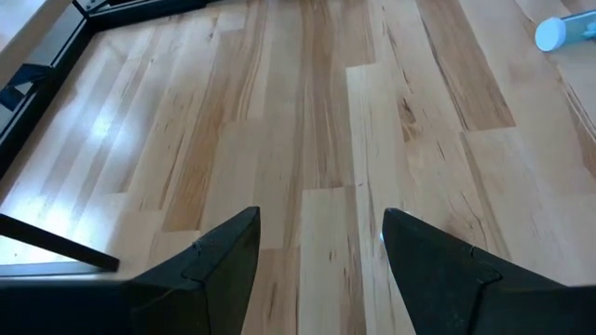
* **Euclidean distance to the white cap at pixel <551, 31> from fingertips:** 30 cm
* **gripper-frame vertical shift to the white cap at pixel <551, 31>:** up by 8 cm
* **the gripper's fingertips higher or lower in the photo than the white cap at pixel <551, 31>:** lower
